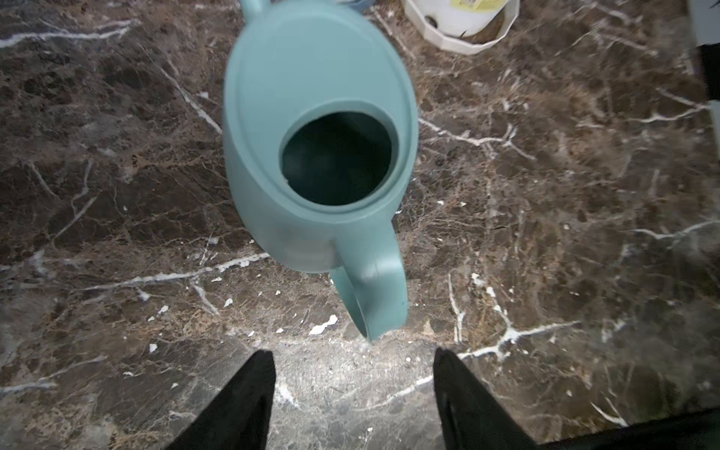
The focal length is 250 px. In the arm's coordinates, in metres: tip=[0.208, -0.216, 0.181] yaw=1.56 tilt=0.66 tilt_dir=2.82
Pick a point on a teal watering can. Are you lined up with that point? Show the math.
Teal watering can: pixel (321, 110)
Where the gripper would land if it went straight down: (315, 299)
Error right in the image ≈ -0.015 m, after correcting for the viewing angle (in raw pixels, the point is right of the landing spot)
Error up in the image ≈ 0.091 m
Image right, in the arm's axes = (cos(yaw), sin(yaw)) = (cos(1.56), sin(1.56)) = (0.011, 1.000)
Image up, in the arm's axes = (-sin(yaw), cos(yaw)) = (-1.000, 0.011)
Move = error right × image right + error up × image up = -0.015 × (0.011, 1.000) + 0.091 × (-1.000, 0.011) = (-0.091, -0.014) m
Goal = tip + move = (0.208, -0.216) + (-0.091, -0.014) = (0.117, -0.230) m
Length of the move = √((-0.091)² + (-0.014)²) = 0.092 m
Lined up (within 0.02 m)? 0.092 ≥ 0.02, so no
